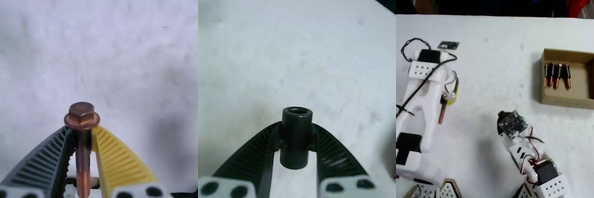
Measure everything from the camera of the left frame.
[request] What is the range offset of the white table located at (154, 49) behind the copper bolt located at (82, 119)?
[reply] 6.9 cm.
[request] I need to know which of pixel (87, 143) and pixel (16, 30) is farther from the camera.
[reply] Pixel (16, 30).
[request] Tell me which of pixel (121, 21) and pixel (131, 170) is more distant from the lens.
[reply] Pixel (121, 21).
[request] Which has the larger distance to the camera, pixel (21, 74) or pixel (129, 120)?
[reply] Pixel (129, 120).
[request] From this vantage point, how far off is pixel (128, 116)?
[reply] 22.1 cm.
